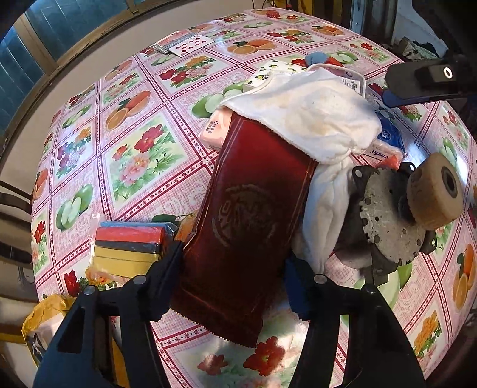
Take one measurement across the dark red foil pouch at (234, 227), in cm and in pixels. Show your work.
True span ≈ 5.8 cm
Endpoints: (197, 214), (289, 247)
Span in the image = √((289 − 197)² + (247 − 214)²) = 98 px
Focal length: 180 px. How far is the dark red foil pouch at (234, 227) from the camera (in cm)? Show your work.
Distance = focal length × true span / span in the image = 180 × 5.8 / 98 = 10.7 cm
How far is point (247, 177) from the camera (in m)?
0.11
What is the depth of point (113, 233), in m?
0.14
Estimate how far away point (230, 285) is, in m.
0.09
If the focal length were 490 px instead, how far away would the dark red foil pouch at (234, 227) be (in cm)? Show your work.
Distance = focal length × true span / span in the image = 490 × 5.8 / 98 = 29.0 cm
